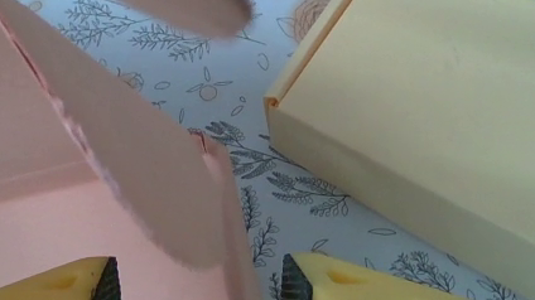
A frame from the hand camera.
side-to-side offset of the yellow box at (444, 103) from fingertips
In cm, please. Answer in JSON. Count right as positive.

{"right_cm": 9.7}

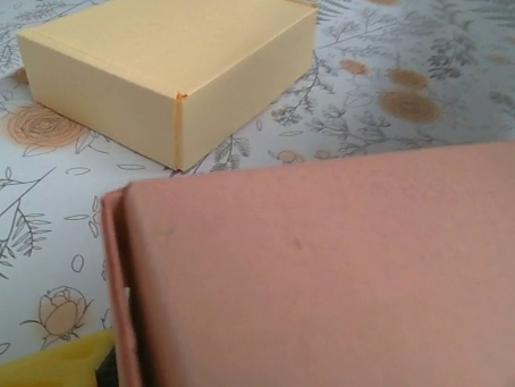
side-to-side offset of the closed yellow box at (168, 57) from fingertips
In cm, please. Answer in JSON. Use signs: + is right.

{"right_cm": -2.9}

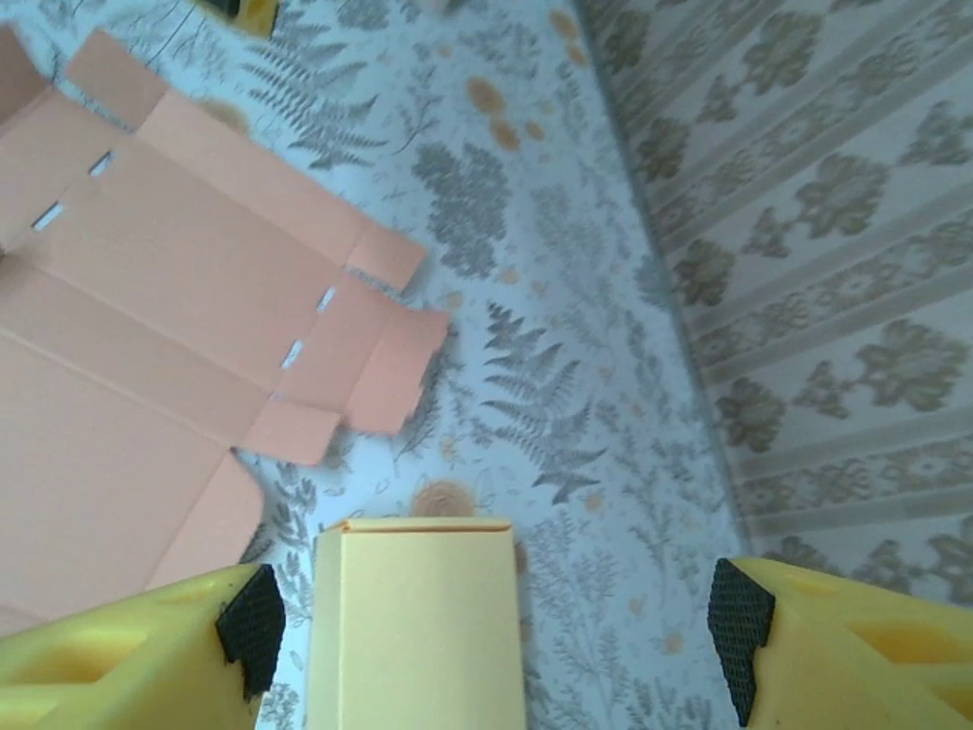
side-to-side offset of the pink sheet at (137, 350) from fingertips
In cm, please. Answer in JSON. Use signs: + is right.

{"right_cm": -18.9}

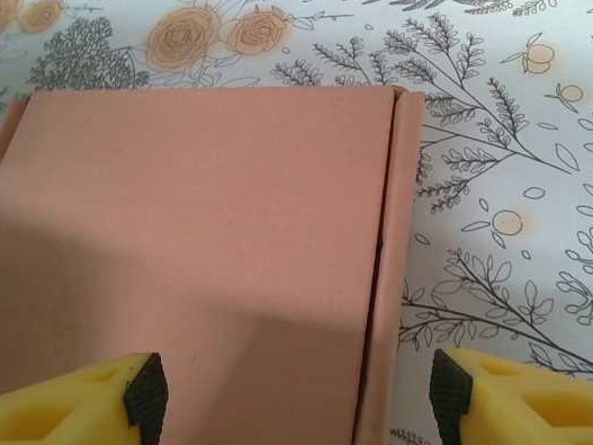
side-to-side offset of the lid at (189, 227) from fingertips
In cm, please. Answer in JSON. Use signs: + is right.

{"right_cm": -2.9}

